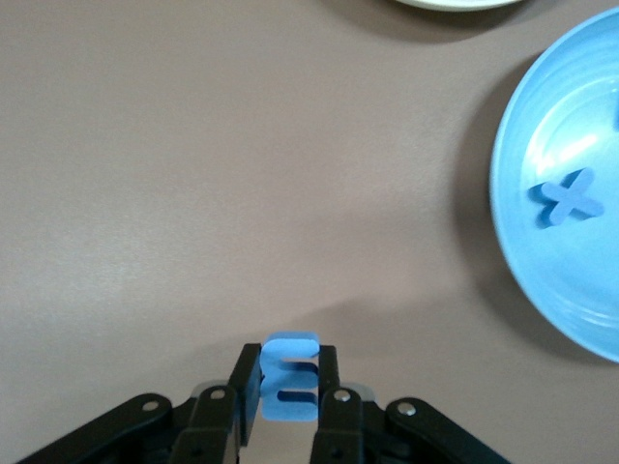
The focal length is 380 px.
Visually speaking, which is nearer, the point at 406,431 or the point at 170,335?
the point at 406,431

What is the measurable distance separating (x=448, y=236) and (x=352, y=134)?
8.3cm

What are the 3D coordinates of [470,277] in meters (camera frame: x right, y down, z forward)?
(0.094, 0.025, 0.222)

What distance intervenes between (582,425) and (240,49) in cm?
30.3

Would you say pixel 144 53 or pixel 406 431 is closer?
pixel 406 431

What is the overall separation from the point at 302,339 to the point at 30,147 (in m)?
0.20

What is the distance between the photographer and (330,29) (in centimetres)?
22.1

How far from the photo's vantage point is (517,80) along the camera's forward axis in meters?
0.22

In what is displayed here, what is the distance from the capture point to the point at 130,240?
8.51 inches

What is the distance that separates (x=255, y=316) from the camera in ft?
0.72

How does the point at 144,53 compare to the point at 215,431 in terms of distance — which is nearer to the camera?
the point at 215,431

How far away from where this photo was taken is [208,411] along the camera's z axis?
0.11m

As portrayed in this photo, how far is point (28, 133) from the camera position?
215 mm

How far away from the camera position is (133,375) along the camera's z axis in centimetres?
21.6

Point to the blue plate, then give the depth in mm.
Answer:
(581, 285), 217 mm

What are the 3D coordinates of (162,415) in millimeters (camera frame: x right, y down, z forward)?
(-43, 52, 107)

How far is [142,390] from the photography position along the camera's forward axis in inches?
8.50

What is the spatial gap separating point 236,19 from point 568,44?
0.606 feet
